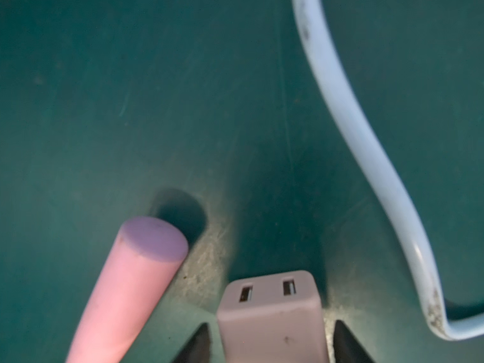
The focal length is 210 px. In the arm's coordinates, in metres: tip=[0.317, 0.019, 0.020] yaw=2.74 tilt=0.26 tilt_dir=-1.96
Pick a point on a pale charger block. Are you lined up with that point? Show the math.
Pale charger block: at (272, 331)
Spot straight below the gripper: (271, 326)
Error right in the image ~ 0.001 m
Error up in the image ~ 0.010 m, ignoring height (the point only appears below the landing spot because of the viewpoint)
Image right, in the arm's axes = (cos(yaw), sin(yaw)) = (cos(2.74), sin(2.74)) = (-0.920, 0.391)
Image up, in the arm's axes = (-sin(yaw), cos(yaw)) = (-0.391, -0.920)
Move = error right * image right + error up * image up = 0.001 * (-0.920, 0.391) + 0.010 * (-0.391, -0.920) = (-0.005, -0.009) m
New position = tip + move = (0.317, 0.019) + (-0.005, -0.009) = (0.312, 0.010) m
Distance to move = sqrt((-0.005)**2 + (-0.009)**2) = 0.010 m
Lined up (within 0.02 m)? 0.010 < 0.02, so yes
